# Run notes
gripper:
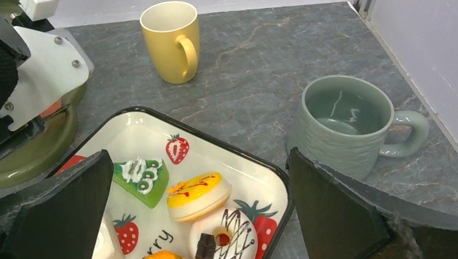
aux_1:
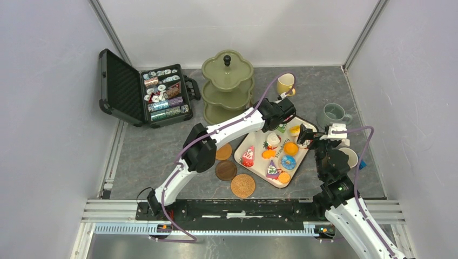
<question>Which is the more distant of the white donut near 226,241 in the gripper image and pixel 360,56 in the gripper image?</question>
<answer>pixel 360,56 in the gripper image</answer>
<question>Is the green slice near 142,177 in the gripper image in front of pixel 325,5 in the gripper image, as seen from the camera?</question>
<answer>yes</answer>
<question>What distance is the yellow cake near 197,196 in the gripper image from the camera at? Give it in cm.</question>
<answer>29.2</answer>
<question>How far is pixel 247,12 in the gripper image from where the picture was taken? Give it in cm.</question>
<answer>61.1</answer>
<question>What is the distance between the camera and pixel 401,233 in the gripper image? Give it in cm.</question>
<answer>6.9</answer>
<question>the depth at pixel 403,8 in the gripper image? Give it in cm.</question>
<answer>55.0</answer>
